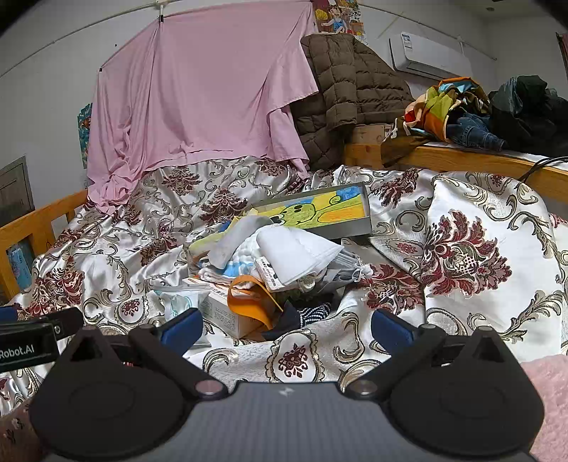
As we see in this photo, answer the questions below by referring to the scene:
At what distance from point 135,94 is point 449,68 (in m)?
2.136

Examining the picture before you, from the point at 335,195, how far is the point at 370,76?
0.674 metres

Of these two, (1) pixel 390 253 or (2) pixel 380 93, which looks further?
(2) pixel 380 93

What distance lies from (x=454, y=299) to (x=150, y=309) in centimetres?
42.6

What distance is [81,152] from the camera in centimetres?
109.4

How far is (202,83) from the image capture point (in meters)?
1.125

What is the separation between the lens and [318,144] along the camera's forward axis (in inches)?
40.19

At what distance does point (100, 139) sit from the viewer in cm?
104.7

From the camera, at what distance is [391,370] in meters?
0.062

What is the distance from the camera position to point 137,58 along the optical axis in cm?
98.4

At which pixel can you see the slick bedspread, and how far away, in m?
(472, 248), 0.328 m

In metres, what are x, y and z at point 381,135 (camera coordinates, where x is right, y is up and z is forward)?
(0.324, 0.388, 0.811)

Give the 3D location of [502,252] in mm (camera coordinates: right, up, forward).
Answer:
(309, -6, 286)

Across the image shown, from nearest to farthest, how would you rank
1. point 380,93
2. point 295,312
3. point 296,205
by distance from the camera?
point 295,312, point 296,205, point 380,93

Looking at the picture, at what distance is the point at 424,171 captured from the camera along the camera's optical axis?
1.551ft

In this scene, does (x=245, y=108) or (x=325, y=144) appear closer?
(x=325, y=144)

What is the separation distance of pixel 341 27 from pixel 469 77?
114.0cm

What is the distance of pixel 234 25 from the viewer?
3.492 ft
